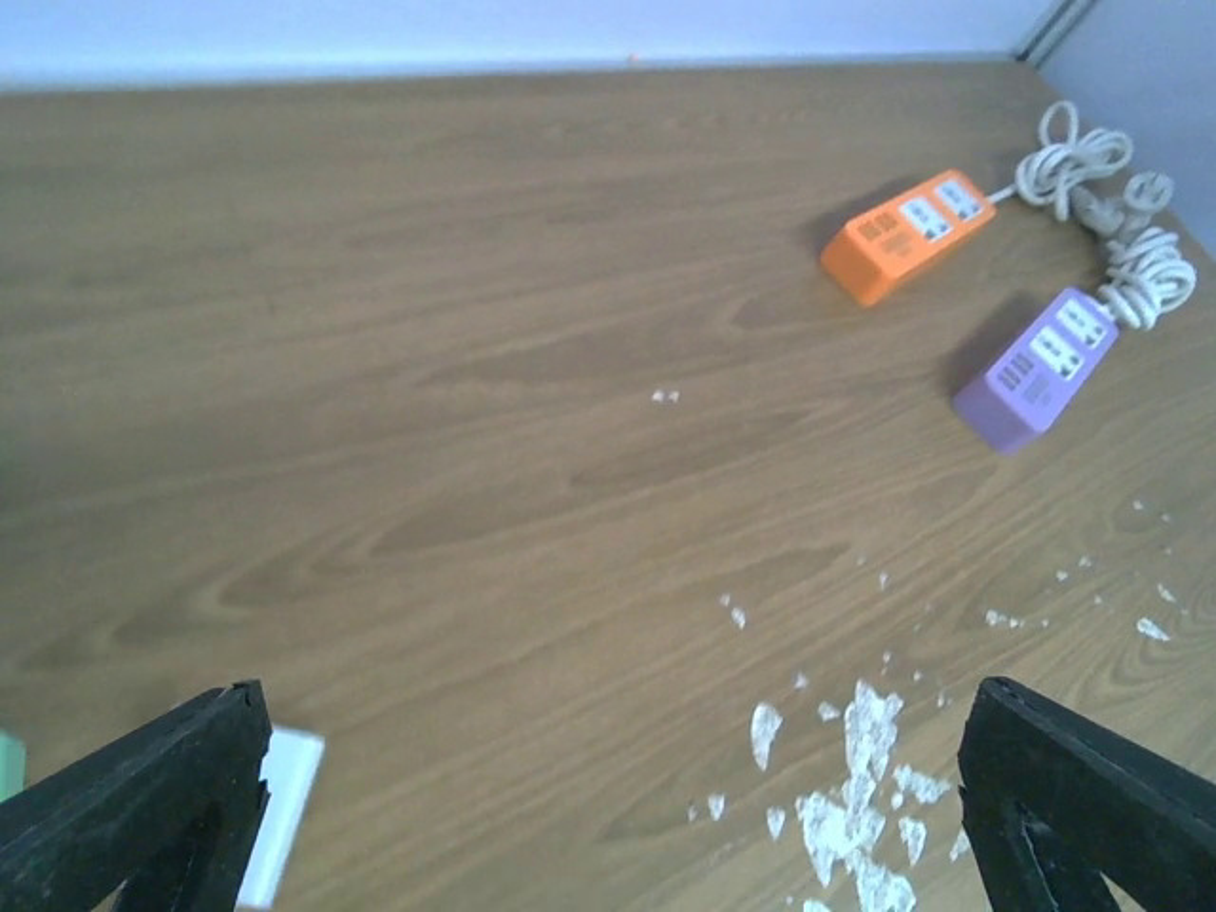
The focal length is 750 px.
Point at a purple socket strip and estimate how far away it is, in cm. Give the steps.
Position in the image: (1015, 399)
Opposite edges: (1012, 343), (1068, 400)
Size in pixels = sqrt((1068 - 1012)**2 + (400 - 343)**2) = 80 px
Actual size ~ 4.9 cm
Depth = focal length * actual size / size in pixels = 750 * 4.9 / 80 = 45.9 cm
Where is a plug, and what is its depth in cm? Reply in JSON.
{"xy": [893, 242], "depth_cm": 48.5}
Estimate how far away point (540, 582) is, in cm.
32.9
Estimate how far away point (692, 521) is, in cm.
36.9
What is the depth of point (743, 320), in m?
0.450
